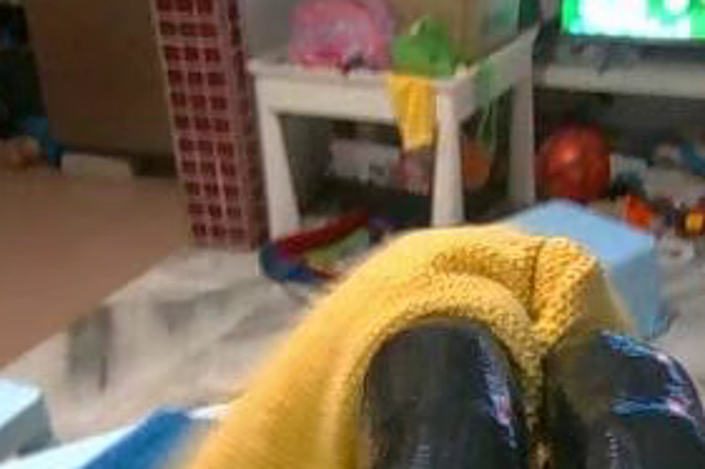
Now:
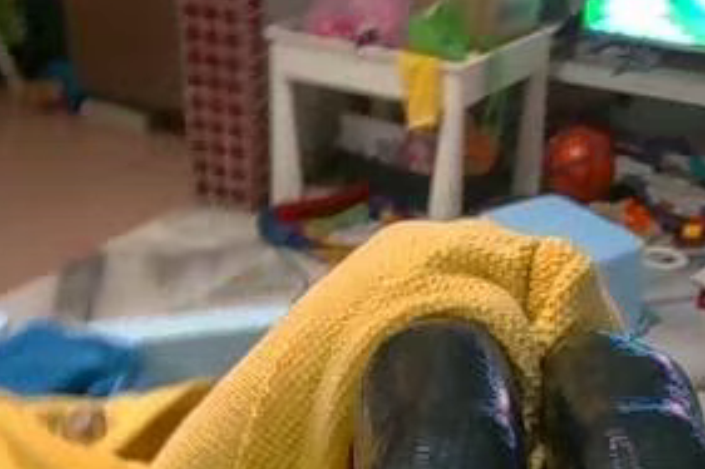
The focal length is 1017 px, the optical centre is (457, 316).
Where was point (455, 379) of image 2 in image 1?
on the gripper
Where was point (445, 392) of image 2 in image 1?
on the gripper
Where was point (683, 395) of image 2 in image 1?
on the gripper
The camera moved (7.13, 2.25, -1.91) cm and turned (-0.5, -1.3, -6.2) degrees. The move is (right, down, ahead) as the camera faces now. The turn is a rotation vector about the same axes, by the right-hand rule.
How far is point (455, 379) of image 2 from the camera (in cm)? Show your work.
In image 1: it moves with the camera, so can't triangulate
Estimated depth ≈ 8.2 cm
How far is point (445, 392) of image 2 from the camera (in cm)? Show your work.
In image 1: it moves with the camera, so can't triangulate
Estimated depth ≈ 8.0 cm
